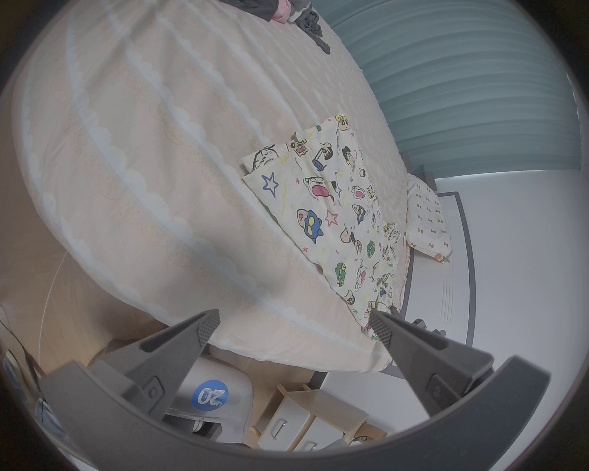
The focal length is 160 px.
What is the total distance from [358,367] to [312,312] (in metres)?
0.380

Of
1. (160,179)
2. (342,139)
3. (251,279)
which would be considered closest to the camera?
(160,179)

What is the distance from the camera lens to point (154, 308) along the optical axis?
0.350ft

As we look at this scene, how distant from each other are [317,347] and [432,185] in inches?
67.98

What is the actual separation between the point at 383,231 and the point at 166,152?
55.6 centimetres

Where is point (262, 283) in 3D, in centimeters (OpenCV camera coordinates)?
(-3.6, 5.5, 17.9)

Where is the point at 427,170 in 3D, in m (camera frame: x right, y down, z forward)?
(1.421, -0.696, 1.298)

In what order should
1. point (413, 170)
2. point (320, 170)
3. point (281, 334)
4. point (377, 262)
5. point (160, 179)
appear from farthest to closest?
point (413, 170)
point (377, 262)
point (320, 170)
point (281, 334)
point (160, 179)

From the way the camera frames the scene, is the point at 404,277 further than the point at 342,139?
Yes

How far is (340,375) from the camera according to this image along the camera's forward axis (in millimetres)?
784

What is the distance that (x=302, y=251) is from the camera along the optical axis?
8.85 inches

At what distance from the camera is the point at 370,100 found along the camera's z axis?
0.638 metres

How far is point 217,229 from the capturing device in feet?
0.477

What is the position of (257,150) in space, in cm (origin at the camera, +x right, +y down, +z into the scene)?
(-4.5, -10.7, 18.1)

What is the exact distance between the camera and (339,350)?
30.1cm

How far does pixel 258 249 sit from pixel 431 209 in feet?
4.304

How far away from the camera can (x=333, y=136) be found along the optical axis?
27.7cm

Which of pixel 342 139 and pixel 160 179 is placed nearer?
pixel 160 179

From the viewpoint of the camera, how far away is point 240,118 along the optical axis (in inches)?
6.44

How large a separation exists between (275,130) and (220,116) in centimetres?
8.1

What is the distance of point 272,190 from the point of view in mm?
176

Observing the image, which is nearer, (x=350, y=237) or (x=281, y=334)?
(x=281, y=334)

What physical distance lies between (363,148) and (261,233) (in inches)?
17.82
